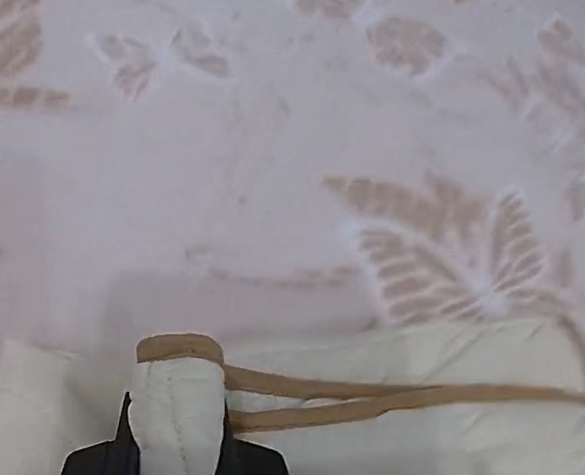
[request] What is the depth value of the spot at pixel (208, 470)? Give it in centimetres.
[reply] Around 9.1 cm.
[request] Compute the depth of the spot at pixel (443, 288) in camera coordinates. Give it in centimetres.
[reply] Around 21.0 cm.
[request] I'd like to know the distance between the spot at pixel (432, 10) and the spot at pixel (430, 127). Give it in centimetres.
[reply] 14.6 cm
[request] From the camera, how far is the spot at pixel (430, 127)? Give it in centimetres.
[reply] Close to 26.6 cm.
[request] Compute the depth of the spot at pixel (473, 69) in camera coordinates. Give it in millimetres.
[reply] Somewhere near 324 mm.
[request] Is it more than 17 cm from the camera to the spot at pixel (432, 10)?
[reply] Yes.
